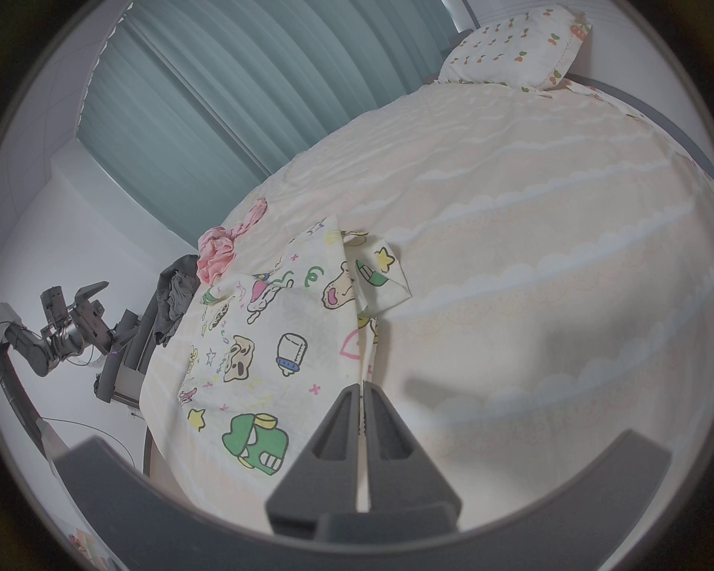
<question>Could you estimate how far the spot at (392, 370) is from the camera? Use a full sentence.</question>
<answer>From where the picture was taken, the spot at (392, 370) is about 11.8 centimeters away.</answer>
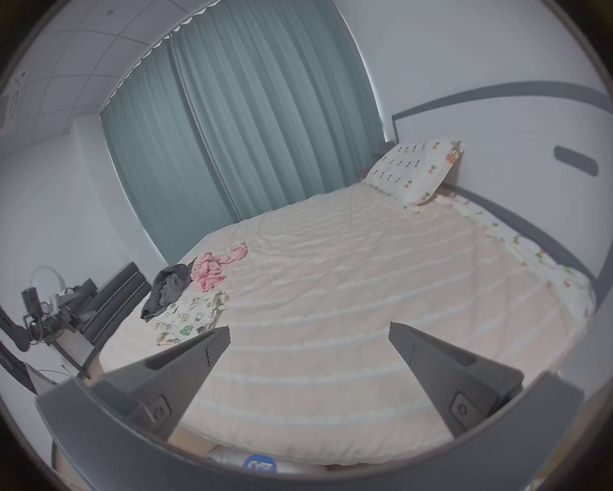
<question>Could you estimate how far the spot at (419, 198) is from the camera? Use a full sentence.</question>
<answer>From where the picture was taken, the spot at (419, 198) is about 65.5 centimeters away.</answer>
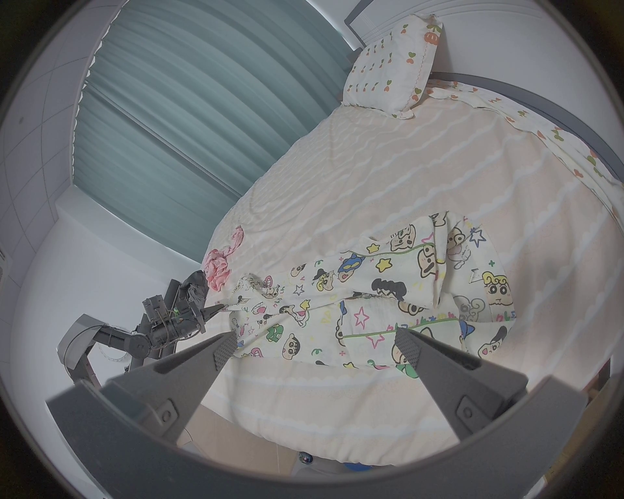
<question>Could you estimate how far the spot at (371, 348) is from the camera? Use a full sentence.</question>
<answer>From where the picture was taken, the spot at (371, 348) is about 17.6 centimeters away.</answer>
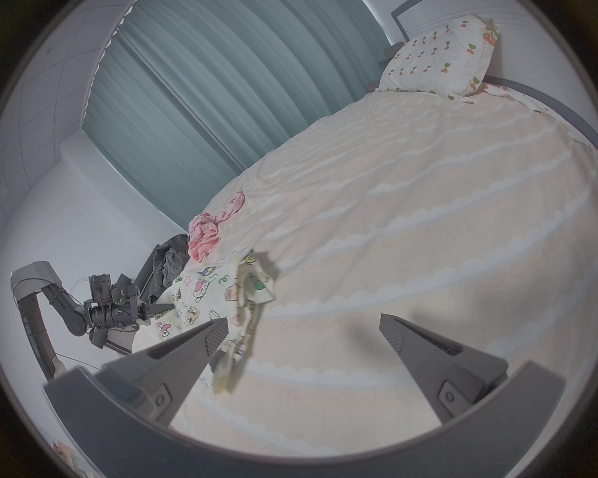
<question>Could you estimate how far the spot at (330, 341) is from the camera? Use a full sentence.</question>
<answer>From where the picture was taken, the spot at (330, 341) is about 14.2 centimeters away.</answer>
